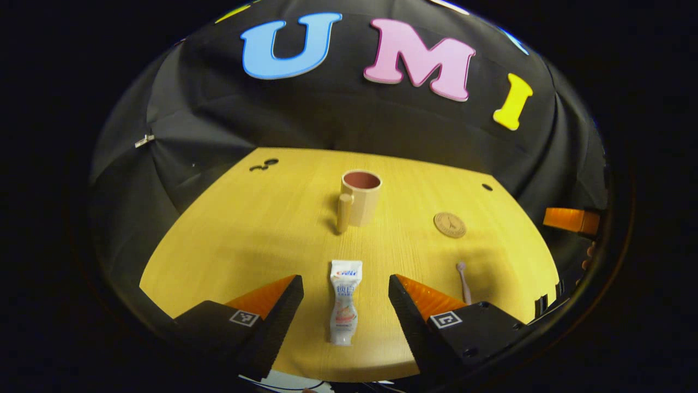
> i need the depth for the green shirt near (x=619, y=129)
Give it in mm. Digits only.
green shirt not found
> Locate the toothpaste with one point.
(x=345, y=301)
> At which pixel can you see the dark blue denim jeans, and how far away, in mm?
dark blue denim jeans not visible
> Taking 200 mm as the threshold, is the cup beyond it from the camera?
yep
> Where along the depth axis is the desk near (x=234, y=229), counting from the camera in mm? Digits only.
307
